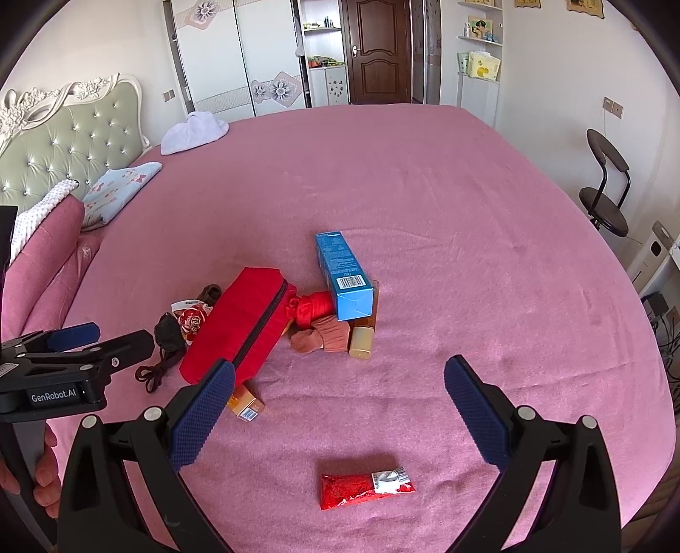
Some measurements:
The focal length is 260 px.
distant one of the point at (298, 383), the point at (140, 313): The point at (140, 313).
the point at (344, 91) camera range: 2.148 metres.
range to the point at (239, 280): 0.339 metres.
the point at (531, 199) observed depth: 0.541 metres.
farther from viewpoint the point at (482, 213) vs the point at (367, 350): The point at (482, 213).
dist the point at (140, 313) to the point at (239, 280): 0.311 metres.
